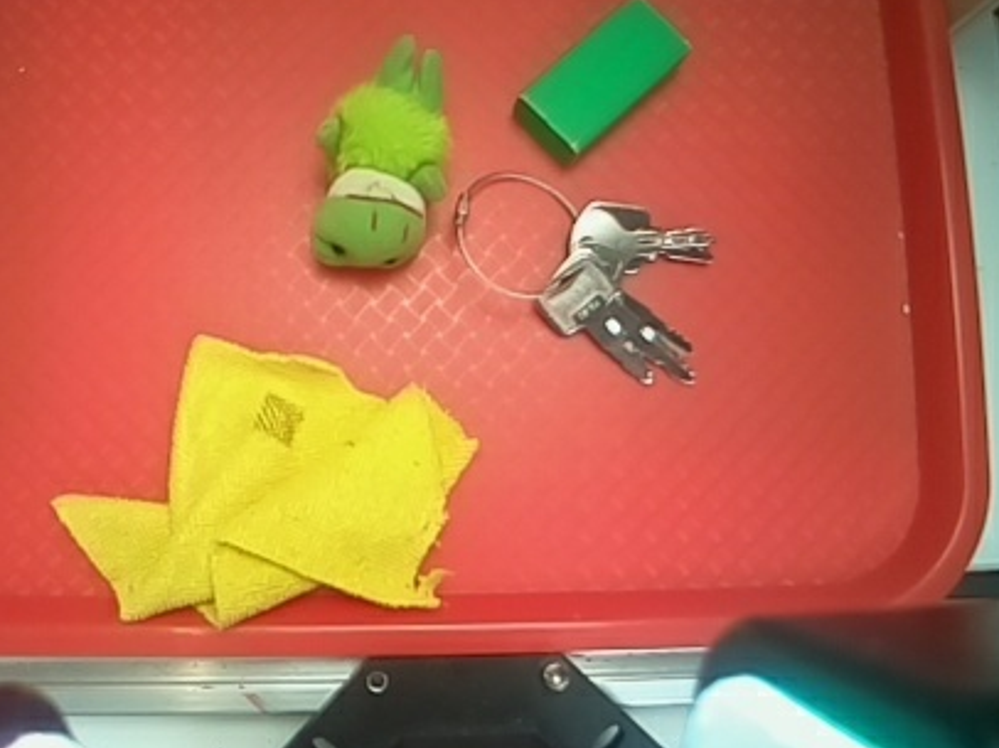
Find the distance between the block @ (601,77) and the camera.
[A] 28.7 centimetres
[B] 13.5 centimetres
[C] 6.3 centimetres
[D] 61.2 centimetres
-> [A]
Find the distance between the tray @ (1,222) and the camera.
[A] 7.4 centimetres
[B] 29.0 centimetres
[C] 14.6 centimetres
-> [B]
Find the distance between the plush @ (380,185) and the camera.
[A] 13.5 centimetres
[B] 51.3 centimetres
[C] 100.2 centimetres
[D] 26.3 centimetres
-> [D]
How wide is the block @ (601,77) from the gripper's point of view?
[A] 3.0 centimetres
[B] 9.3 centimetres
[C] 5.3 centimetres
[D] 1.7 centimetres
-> [A]
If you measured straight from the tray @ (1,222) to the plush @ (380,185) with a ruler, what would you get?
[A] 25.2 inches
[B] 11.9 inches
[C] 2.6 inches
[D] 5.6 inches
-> [D]
